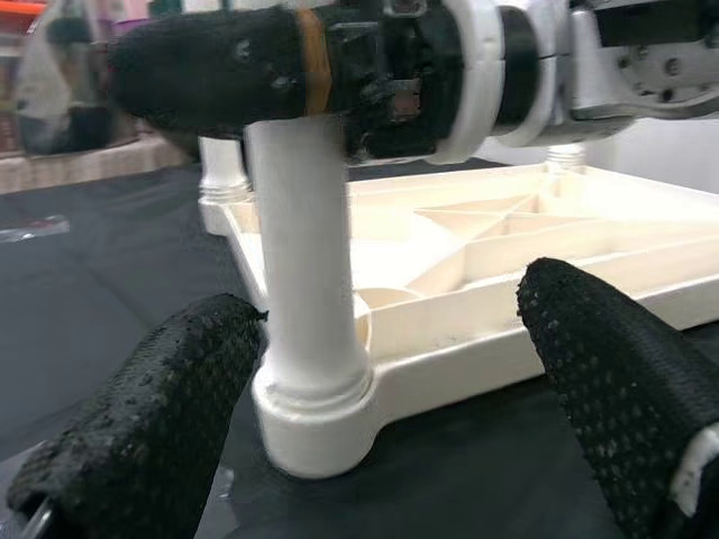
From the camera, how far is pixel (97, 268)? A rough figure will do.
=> 36 centimetres
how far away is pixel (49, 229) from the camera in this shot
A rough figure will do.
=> 45 centimetres
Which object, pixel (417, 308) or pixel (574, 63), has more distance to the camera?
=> Pixel (417, 308)
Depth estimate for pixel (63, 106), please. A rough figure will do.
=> 85 centimetres
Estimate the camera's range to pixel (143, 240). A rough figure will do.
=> 42 centimetres
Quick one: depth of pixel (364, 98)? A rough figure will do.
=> 13 centimetres
